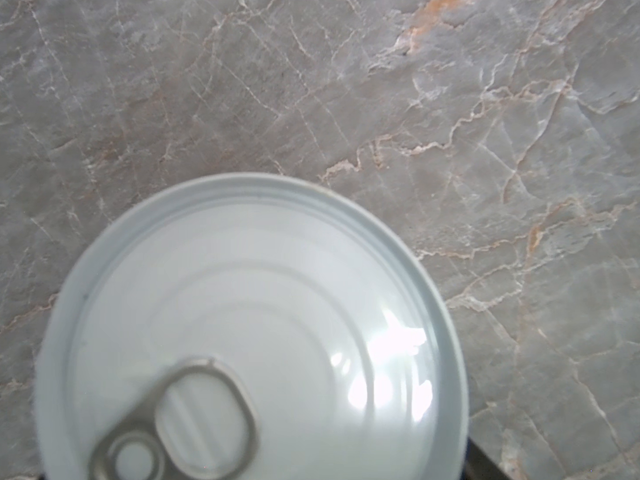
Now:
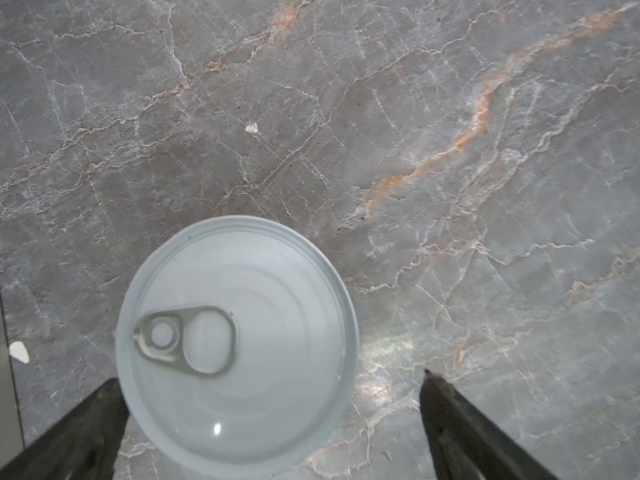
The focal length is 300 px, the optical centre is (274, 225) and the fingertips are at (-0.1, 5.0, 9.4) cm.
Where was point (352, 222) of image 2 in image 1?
[390, 60]
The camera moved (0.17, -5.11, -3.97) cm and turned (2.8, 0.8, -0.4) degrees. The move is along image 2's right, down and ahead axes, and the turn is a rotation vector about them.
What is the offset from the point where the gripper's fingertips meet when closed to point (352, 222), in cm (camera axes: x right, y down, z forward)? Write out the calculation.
Same point in image 1: (390, 60)
Lens distortion: small
Without the rotation = (390, 60) rotated by (-2.8, -0.8, 0.4) degrees = (383, 80)
Disparity in y = 80 - 222 = -142 px
Pixels from centre = 80 - 225 = -145 px
Depth = (focal length * move down - pixels from centre * move ahead) / disparity = (300 * (-5.11) - (-145) * (-3.97)) / (-142) = (-1533 - 575.65) / (-142) = -2108.65 / (-142) = 14.8 cm
Right of the camera = (x - centre x) * depth / focal length = (352 - 274) * 14.8 / 300 = 3.8 cm
Down from the camera = (y - centre y) * depth / focal length = (222 - 225) * 14.8 / 300 = -0.1 cm
Offset = (right, down, depth) - fingertips = (3.8, -0.1, 14.8) - (-0.1, 5.0, 9.4) = (3.9, -5.1, 5.4) cm
Between the fingers? no
